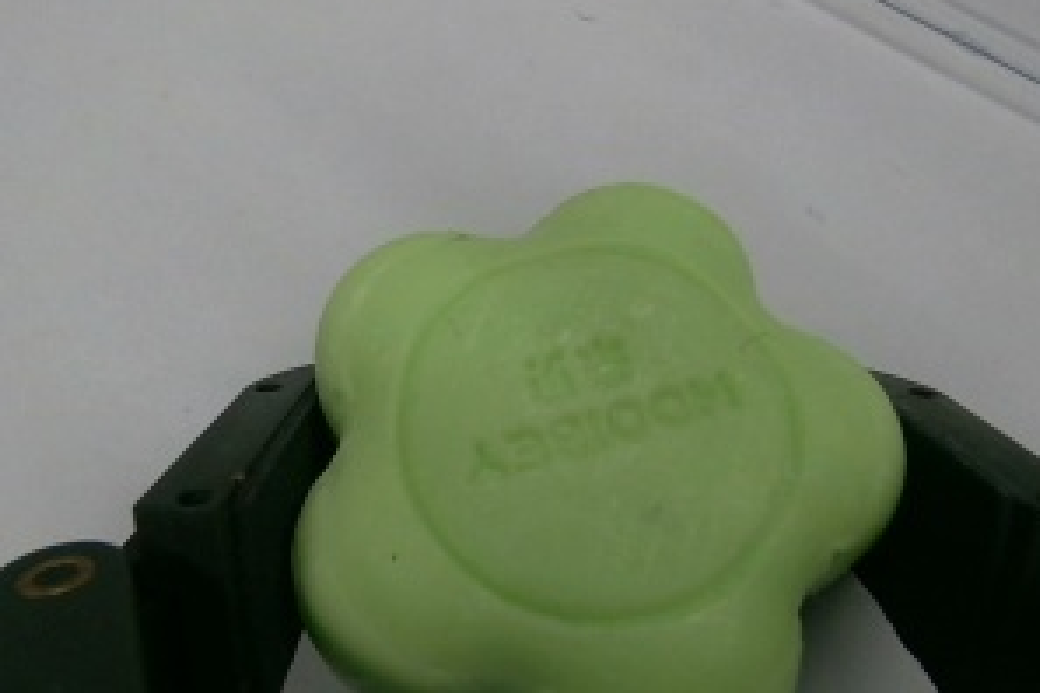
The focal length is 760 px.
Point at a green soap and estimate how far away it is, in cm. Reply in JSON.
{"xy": [614, 474], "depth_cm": 6.6}
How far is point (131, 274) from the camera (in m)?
0.12
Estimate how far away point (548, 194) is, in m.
0.12
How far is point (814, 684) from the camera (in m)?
0.10
